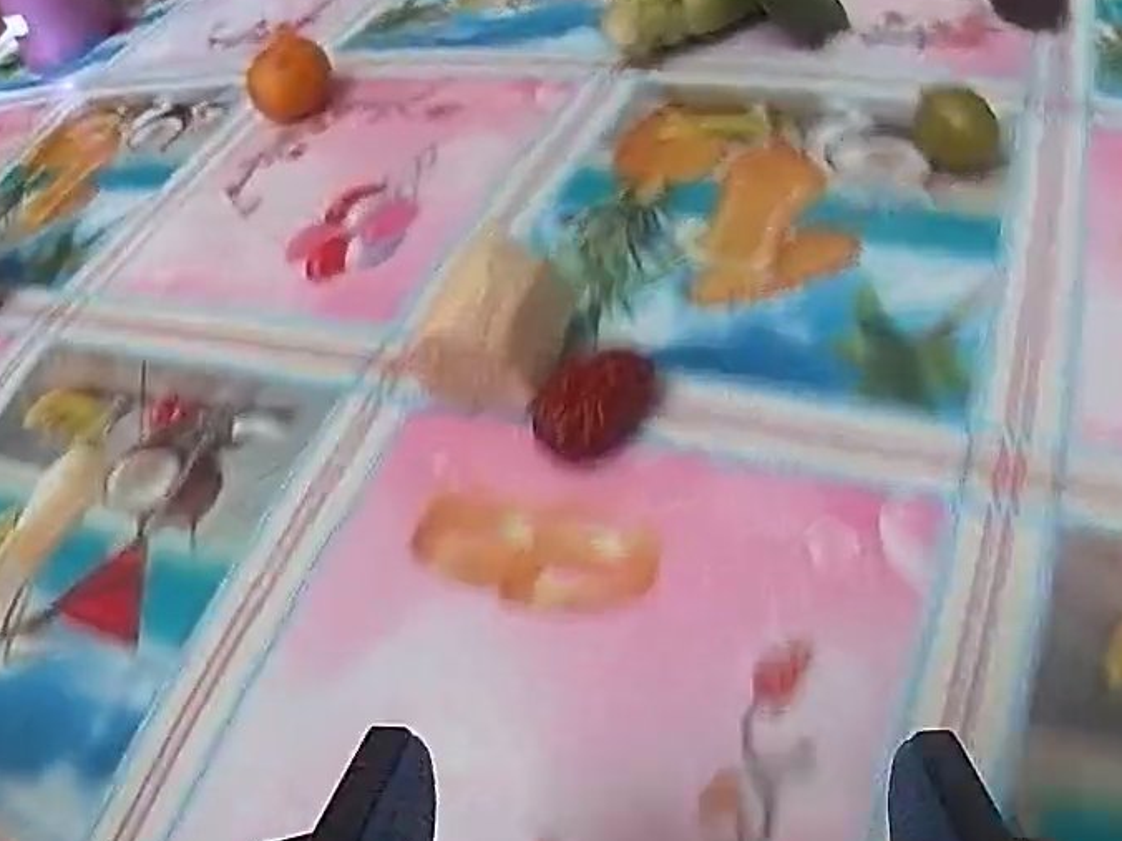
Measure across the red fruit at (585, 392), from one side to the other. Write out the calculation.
Physical size ≈ 2.4 cm
Edges: (556, 366), (635, 437)
Apparent size = √((635 − 556)² + (437 − 366)²) = 106 px
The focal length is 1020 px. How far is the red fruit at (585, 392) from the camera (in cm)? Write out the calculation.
Depth = focal length × physical size / apparent size = 1020 × 2.4 / 106 = 23.1 cm
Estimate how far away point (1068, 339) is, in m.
0.218
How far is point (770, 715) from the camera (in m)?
0.174
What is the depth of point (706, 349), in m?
0.231
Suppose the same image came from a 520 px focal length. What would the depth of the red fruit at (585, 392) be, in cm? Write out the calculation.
Depth = focal length × physical size / apparent size = 520 × 2.4 / 106 = 11.8 cm
